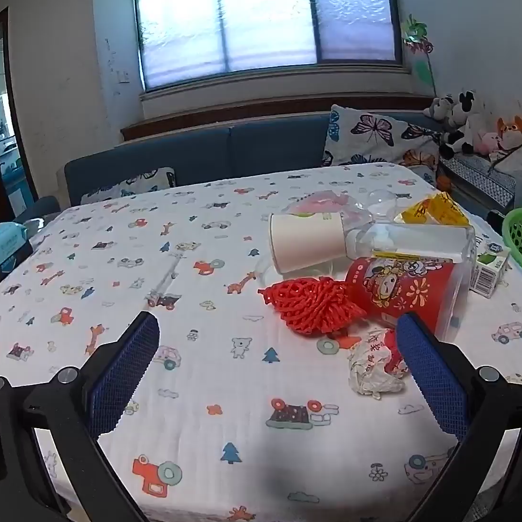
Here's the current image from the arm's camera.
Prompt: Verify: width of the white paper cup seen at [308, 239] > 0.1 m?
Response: No

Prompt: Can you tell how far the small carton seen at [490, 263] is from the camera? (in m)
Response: Maybe 0.265 m.

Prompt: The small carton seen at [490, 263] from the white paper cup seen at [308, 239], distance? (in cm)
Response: Straight line: 21.7 cm.

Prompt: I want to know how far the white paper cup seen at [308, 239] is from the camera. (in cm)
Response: The camera is 32.3 cm from the white paper cup seen at [308, 239].

